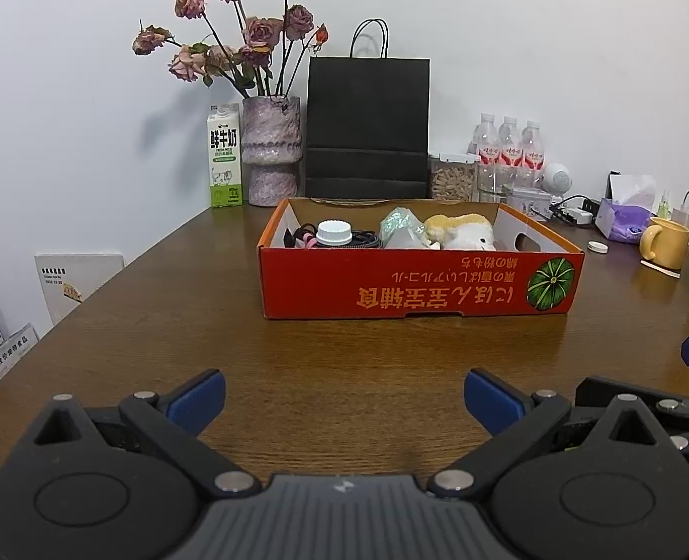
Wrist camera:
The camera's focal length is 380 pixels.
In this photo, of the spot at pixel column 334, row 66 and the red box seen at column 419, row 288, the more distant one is the spot at pixel column 334, row 66.
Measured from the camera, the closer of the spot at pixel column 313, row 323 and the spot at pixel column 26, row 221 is the spot at pixel column 313, row 323.
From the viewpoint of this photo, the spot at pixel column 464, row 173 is 0.773 m away.
